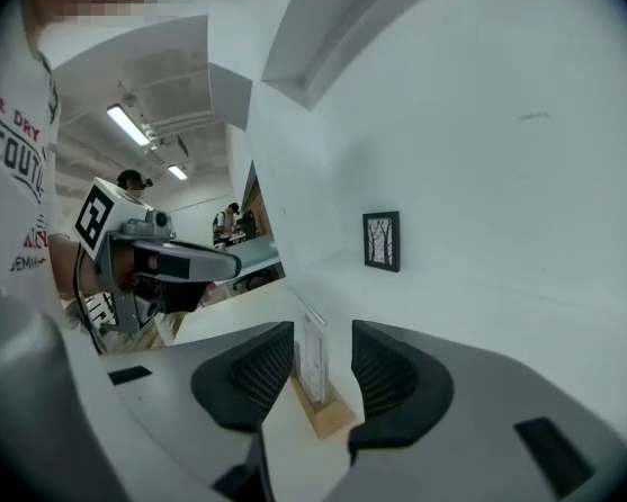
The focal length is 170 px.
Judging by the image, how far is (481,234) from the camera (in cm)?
22.0

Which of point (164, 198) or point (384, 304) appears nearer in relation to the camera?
point (384, 304)

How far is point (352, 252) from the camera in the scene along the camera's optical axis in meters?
0.610

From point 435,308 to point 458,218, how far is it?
173mm

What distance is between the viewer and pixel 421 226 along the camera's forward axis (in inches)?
13.11

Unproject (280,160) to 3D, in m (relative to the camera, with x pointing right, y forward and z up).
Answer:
(-0.112, 0.524, 0.303)

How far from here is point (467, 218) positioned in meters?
0.236

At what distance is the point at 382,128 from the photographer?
32.3 cm

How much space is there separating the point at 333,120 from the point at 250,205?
291.8 cm

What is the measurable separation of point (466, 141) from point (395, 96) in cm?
18.1

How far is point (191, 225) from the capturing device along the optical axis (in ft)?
15.300

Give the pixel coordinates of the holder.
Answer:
[314, 371]

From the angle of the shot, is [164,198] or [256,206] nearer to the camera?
[256,206]

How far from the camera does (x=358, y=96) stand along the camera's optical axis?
0.332 metres

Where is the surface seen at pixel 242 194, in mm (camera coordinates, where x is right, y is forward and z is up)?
(-1162, 2582, 912)

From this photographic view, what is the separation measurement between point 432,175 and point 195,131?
13.901ft

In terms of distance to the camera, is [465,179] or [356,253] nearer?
[465,179]

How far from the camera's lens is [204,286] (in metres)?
0.175
